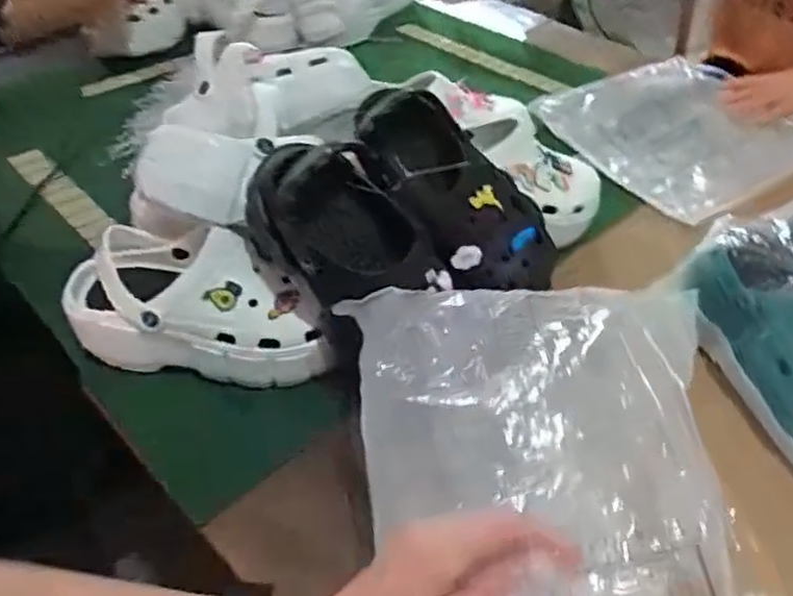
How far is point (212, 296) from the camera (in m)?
0.56
